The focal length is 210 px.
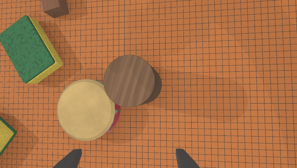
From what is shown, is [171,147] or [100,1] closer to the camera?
[171,147]

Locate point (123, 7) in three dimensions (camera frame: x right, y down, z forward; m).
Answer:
(-0.039, -0.117, 0.316)

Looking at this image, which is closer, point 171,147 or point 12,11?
point 171,147

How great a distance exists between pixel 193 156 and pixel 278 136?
11.6 cm

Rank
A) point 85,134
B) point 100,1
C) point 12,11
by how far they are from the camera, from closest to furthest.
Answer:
1. point 85,134
2. point 100,1
3. point 12,11

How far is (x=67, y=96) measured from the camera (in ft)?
0.935

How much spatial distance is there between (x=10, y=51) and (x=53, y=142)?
0.502 ft

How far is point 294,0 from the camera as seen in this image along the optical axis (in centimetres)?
28.1

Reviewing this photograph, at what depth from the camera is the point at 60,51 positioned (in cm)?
32.8

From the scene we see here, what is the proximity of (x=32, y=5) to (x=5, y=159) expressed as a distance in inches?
10.03

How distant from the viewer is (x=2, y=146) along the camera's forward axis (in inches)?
12.64

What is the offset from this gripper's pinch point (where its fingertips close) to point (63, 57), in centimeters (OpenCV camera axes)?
(-12.2, -8.5, 19.5)

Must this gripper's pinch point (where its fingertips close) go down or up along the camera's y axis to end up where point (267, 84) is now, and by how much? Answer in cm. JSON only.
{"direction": "up", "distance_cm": 4.2}

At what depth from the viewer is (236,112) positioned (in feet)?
0.933

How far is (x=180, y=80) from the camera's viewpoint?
0.978 feet

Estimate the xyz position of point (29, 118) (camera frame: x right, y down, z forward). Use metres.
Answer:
(-0.192, 0.056, 0.330)

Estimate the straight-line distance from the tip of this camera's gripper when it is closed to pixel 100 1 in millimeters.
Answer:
265

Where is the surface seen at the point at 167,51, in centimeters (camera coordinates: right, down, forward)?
(2.9, -4.8, 30.3)

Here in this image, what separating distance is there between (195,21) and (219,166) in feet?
0.684

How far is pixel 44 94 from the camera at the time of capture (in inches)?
12.94

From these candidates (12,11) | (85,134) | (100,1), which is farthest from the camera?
(12,11)

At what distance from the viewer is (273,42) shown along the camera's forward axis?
282 millimetres

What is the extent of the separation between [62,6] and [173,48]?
179 mm

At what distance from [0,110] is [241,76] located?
380mm

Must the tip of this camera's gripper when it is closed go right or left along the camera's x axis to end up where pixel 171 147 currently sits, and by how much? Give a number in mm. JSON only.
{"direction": "right", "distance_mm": 46}

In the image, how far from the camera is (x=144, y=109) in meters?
0.304
